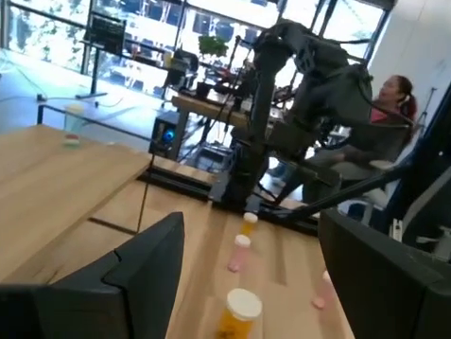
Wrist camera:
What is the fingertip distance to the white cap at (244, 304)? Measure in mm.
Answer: 309 millimeters.
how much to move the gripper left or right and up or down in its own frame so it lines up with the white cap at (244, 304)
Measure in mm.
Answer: 15 millimeters right / 231 millimeters down.
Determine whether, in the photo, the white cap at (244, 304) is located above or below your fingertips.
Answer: Below.
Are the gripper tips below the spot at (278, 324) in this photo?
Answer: No.
